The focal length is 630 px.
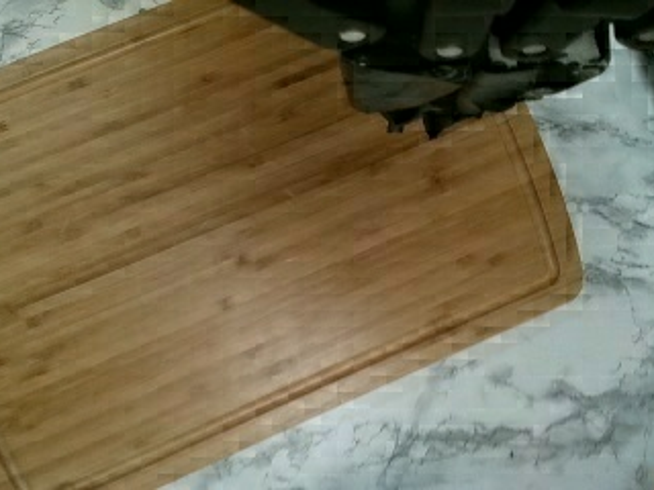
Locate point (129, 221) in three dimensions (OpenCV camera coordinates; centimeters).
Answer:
(-13.0, -1.5, 41.1)

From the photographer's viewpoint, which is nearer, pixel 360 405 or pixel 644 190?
pixel 360 405

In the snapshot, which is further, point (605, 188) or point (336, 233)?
point (605, 188)

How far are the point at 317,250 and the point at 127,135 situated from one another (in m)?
0.149

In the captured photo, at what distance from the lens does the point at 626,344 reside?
0.435m

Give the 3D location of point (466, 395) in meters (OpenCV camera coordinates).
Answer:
(0.093, 0.100, 0.423)

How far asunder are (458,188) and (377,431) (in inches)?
6.72

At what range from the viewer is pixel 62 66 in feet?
1.401

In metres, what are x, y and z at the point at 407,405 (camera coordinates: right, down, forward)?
(0.053, 0.106, 0.420)

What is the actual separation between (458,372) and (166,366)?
0.192 m

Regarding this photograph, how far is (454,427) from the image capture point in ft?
1.378

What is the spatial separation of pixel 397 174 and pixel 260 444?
0.200 metres

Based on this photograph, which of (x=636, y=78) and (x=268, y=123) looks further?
(x=636, y=78)

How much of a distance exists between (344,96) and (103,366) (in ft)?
0.784

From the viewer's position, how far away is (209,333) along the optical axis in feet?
1.328

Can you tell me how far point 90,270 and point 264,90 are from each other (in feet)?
0.546

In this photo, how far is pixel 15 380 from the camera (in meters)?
0.395

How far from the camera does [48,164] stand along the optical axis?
1.359 feet

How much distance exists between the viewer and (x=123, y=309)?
40.3 centimetres

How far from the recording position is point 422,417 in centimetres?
41.9

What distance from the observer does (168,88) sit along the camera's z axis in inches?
16.77
